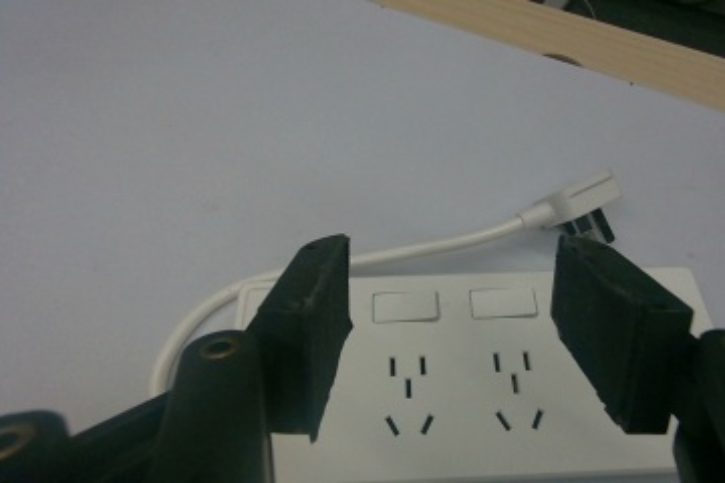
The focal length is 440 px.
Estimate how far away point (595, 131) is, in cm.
28.1
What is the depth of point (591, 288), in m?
0.09
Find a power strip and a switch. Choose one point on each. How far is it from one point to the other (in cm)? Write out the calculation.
Power strip: at (464, 403), depth ≈ 17.6 cm
Switch: at (496, 302), depth ≈ 19.6 cm
Difference across the image ≈ 4.1 cm
Depth difference = 19.6 - 17.6 = 2.0 cm
Total distance = √(difference across the image² + depth difference²) = √(4.1² + 2.0²) = 4.6 cm
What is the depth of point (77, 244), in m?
0.24
